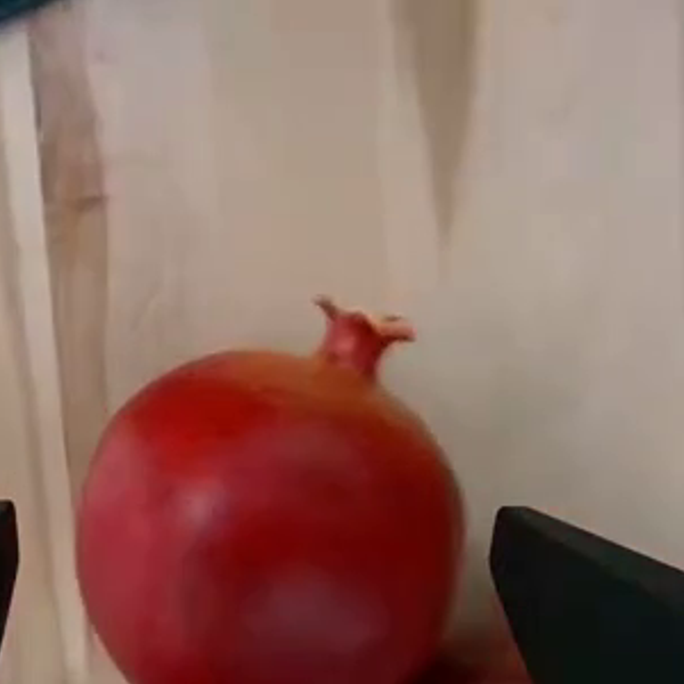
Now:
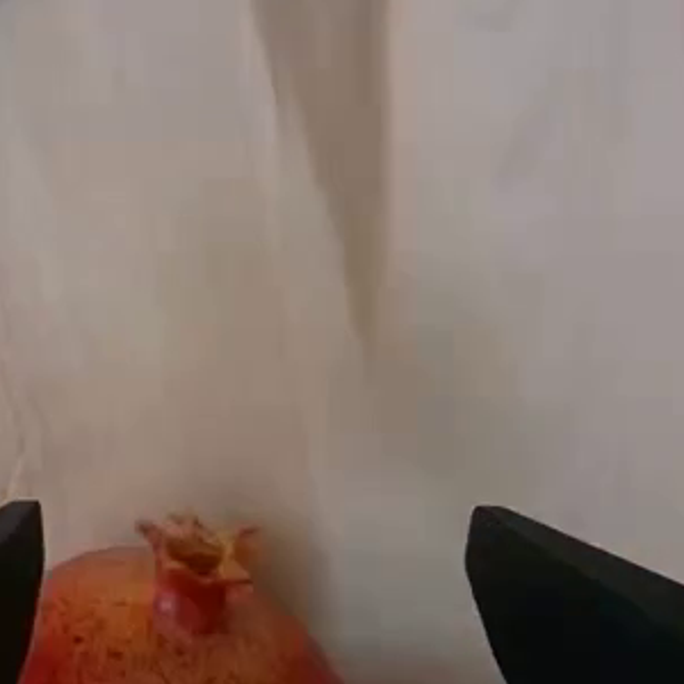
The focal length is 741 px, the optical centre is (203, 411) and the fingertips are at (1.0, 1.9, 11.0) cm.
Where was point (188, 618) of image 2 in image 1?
[358, 358]
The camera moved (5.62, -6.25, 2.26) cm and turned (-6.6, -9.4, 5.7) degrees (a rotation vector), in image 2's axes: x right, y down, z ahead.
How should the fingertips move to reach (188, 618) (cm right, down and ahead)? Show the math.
Match in image 1: (358, 358)
Lens distortion: small
Corrected for the turn = (358, 358) rotated by (6.6, 9.4, -5.7) degrees = (483, 244)
Shift in y = 244 - 618 = -374 px
Pixels from centre = 244 - 411 = -167 px
Depth = (focal length · move down - pixels from centre · move ahead) / shift = (741 · (-6.25) - (-167) · 2.26) / (-374) = (-4631.25 - (-377.42)) / (-374) = -4253.83 / (-374) = 11.4 cm
Right of the camera = (x - centre x) · depth / focal length = (188 - 203) · 11.4 / 741 = -0.2 cm
Down from the camera = (y - centre y) · depth / focal length = (618 - 411) · 11.4 / 741 = 3.2 cm
Offset = (right, down, depth) - fingertips = (-0.2, 3.2, 11.4) - (1.0, 1.9, 11.0) = (-1.2, 1.3, 0.4) cm
Would the fingertips close on that exact spot? maybe
